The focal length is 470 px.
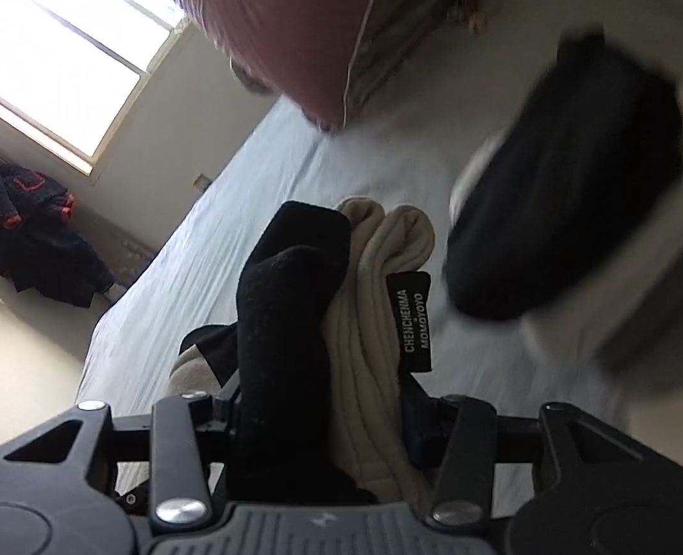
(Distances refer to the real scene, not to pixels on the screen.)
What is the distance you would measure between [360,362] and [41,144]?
292.8 centimetres

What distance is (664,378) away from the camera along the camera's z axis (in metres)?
0.222

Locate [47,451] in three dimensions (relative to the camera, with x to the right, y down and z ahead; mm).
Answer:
(-51, 31, 67)

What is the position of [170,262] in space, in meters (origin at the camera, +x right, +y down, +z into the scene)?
(-0.550, -0.046, 1.455)

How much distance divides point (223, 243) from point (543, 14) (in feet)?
2.716

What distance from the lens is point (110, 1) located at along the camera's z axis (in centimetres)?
203.1

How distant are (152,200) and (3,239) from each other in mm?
938

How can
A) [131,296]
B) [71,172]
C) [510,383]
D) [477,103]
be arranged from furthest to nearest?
[71,172] → [131,296] → [477,103] → [510,383]

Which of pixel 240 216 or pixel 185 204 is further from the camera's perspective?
pixel 185 204

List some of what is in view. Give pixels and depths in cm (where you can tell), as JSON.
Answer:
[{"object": "window", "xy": [63, 12]}, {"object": "black label", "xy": [409, 320], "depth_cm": 12.6}, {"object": "garment", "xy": [565, 196], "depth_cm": 20.9}, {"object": "dark jacket", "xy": [25, 234], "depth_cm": 218.5}]

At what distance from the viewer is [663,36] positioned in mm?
302

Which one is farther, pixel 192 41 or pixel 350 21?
pixel 192 41

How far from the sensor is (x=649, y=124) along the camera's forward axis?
178mm

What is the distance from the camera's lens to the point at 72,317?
2516 mm

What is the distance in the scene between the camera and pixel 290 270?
113 mm

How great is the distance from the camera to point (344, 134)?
0.817 m

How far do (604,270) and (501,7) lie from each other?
52.2cm

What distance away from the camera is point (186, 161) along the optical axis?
2.533 meters
